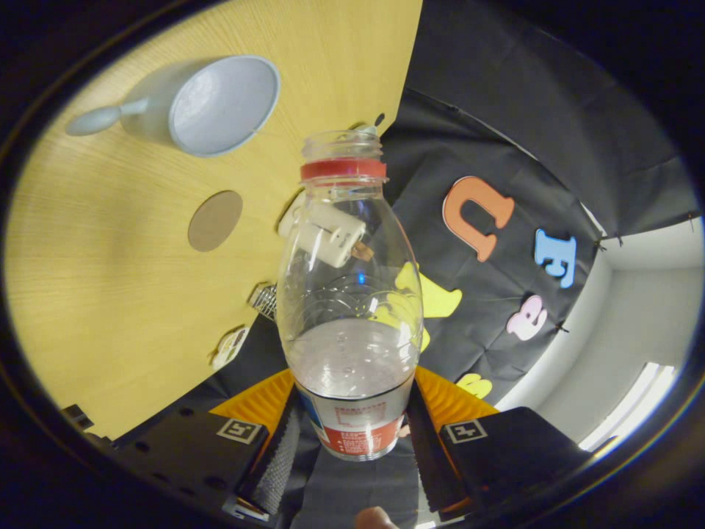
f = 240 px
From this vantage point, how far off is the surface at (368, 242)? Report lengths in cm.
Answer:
I'd say 8.6 centimetres.
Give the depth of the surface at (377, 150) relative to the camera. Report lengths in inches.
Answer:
Estimated at 3.5 inches.
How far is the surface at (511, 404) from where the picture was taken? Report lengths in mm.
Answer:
The camera is 1186 millimetres from the surface at (511, 404).
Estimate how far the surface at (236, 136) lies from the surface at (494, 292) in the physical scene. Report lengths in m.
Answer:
About 1.099 metres, straight-line.
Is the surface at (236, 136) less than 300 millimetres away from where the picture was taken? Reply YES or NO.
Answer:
YES
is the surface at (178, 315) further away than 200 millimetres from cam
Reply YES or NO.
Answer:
YES
